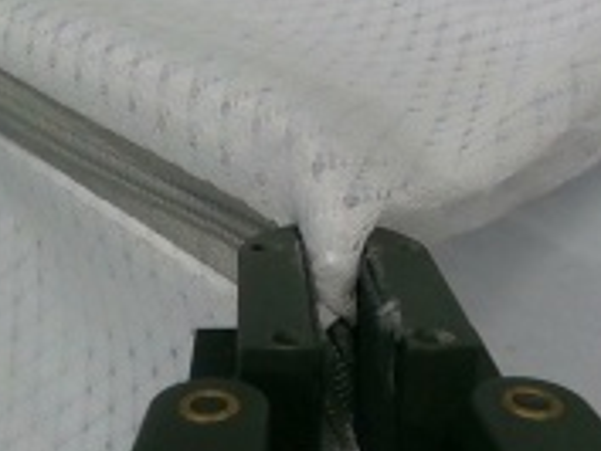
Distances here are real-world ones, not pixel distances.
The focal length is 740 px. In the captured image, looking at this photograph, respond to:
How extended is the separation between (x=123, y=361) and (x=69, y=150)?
0.04 m

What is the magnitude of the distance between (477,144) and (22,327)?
0.10m

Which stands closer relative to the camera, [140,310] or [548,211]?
[140,310]

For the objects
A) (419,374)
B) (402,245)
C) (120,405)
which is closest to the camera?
(419,374)

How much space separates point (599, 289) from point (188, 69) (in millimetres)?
90

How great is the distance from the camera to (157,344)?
13.1 centimetres

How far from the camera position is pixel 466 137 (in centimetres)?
14.8

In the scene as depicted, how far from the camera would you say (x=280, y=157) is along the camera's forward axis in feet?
0.37

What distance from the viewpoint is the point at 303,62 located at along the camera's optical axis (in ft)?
0.59

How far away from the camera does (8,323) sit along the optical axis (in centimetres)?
15.4

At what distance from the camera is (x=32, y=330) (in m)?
0.15

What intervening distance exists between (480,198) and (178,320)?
0.194 feet

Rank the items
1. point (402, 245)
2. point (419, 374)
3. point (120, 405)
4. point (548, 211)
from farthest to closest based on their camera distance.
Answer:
1. point (548, 211)
2. point (120, 405)
3. point (402, 245)
4. point (419, 374)

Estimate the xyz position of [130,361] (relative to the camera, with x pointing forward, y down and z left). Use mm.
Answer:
(134, 25, 31)

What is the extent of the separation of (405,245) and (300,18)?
0.361 feet

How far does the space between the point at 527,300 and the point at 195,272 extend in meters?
0.07

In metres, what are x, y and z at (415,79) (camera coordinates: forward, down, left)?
(0.174, -0.034, -0.027)

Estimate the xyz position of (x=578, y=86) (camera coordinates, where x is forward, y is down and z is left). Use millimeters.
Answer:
(148, -27, -55)

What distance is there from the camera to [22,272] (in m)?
0.16

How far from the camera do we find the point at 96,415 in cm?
13.6

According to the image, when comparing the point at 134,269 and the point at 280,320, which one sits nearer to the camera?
the point at 280,320

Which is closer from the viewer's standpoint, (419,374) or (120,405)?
(419,374)

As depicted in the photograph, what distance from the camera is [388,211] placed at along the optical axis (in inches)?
4.42
